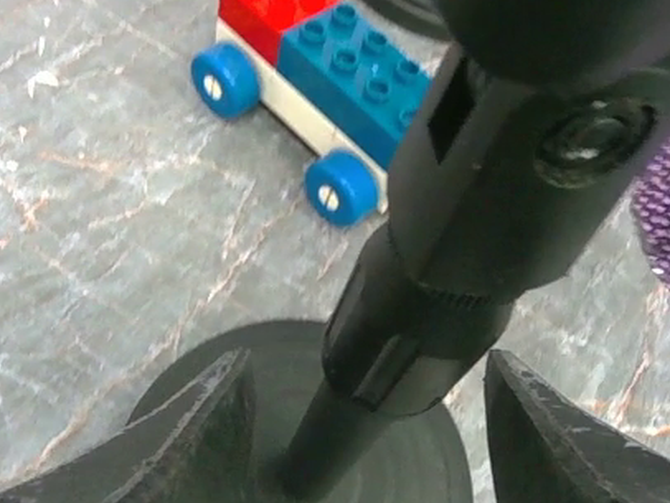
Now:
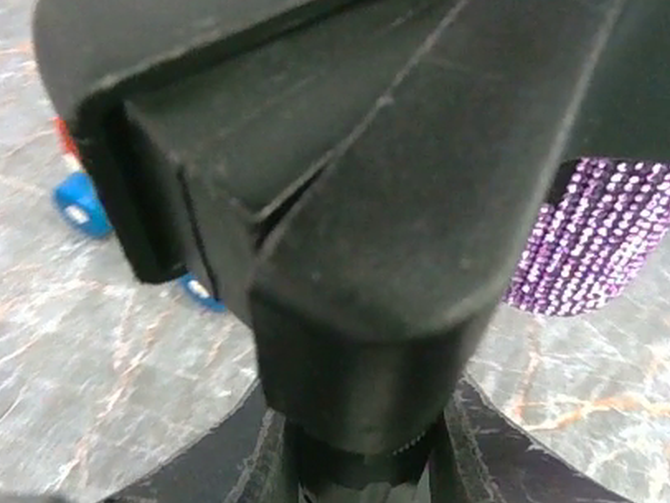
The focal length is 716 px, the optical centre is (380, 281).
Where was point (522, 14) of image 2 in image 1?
out of view
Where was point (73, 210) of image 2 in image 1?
[208, 81]
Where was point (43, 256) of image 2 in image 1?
[165, 122]
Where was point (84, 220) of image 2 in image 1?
[218, 96]
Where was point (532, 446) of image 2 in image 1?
on the gripper
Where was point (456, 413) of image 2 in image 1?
on the gripper
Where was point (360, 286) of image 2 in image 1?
moved
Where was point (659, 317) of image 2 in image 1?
out of view
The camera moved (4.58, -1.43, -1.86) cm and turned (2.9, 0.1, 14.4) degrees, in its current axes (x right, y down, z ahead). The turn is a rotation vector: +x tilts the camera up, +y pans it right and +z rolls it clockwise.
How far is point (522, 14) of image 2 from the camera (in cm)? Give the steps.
Match in image 1: out of view, so can't triangulate
Depth by eye ≈ 7.5 cm
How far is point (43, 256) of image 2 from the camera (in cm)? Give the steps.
Match in image 1: (165, 122)
Lens distortion: small
Corrected for the turn = (165, 122) rotated by (-2.9, -0.1, -14.4) degrees = (137, 217)
Parallax in x = 137 - 43 = 94 px
Pixels from centre = 137 - 380 = -243 px
Depth = (focal length · move right - pixels from centre · move ahead) / parallax = (716 · 4.58 - (-243) · (-1.86)) / 94 = (3279.28 - 451.98) / 94 = 2827.3 / 94 = 30.1 cm
